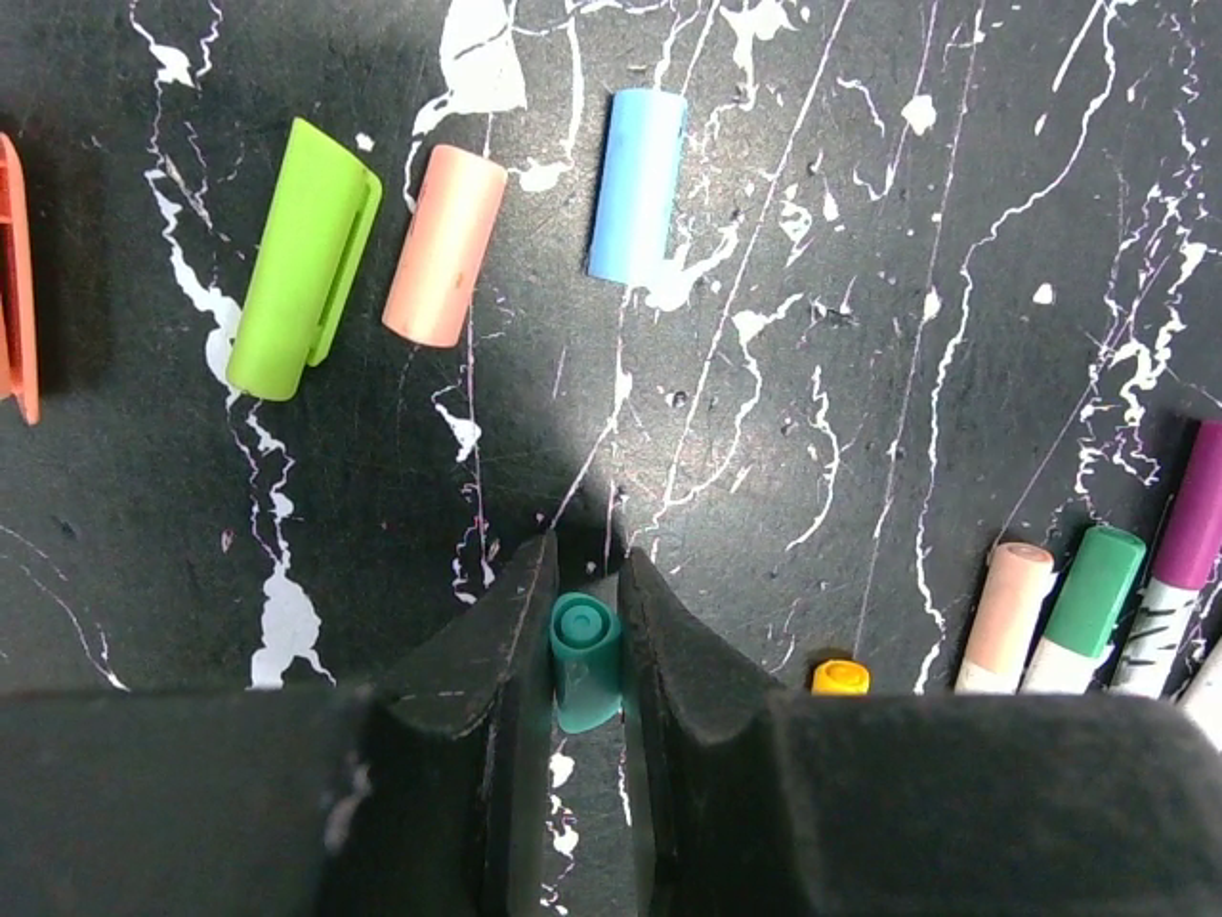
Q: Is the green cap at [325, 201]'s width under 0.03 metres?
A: yes
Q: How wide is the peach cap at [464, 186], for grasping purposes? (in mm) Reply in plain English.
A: Measured across, the peach cap at [464, 186] comes to 12 millimetres.
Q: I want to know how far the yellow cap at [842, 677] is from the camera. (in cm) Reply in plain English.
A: From the lens, the yellow cap at [842, 677] is about 17.2 centimetres away.
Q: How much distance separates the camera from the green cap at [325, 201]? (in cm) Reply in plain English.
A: Seen from the camera, the green cap at [325, 201] lies at a depth of 11.0 centimetres.
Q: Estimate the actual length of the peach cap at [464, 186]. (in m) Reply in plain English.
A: The real-world length of the peach cap at [464, 186] comes to approximately 0.030 metres.
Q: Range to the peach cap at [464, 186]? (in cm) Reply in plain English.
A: The distance from the camera to the peach cap at [464, 186] is 11.5 centimetres.
